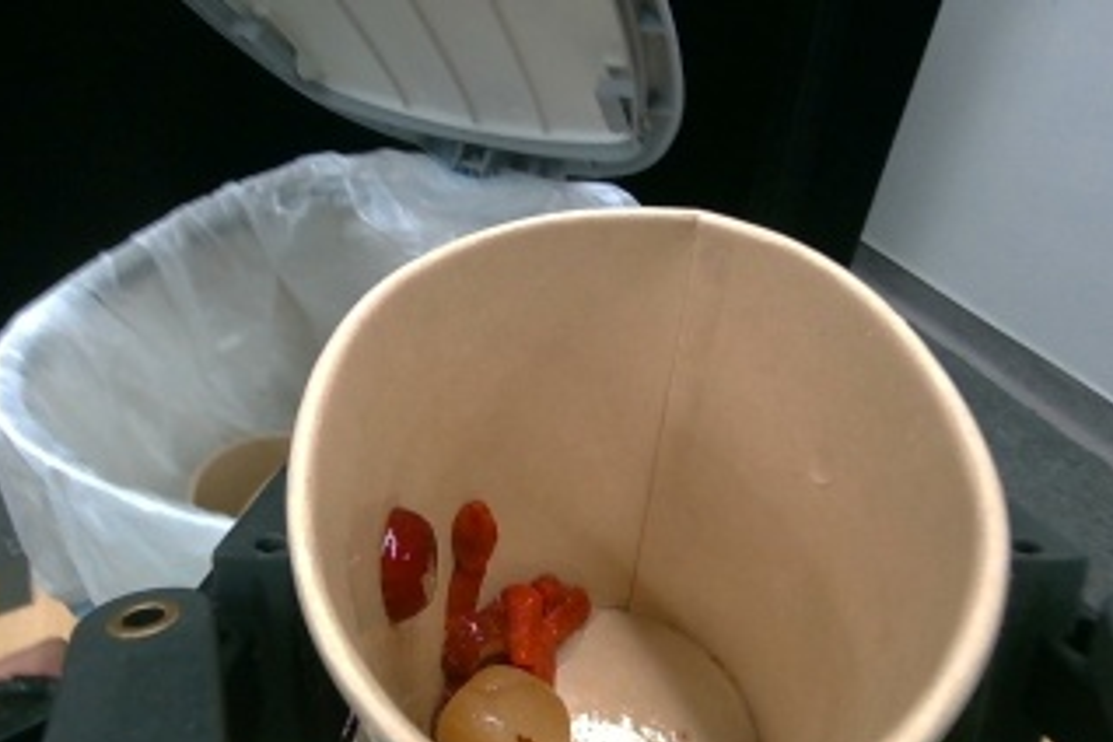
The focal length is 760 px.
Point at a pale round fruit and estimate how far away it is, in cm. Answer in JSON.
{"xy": [477, 733], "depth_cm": 10.7}
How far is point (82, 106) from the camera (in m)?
1.100
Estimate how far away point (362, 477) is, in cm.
8.8
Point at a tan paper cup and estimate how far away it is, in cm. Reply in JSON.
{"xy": [628, 372], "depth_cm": 12.5}
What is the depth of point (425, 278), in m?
0.091
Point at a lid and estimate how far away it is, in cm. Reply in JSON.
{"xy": [530, 85], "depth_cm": 26.8}
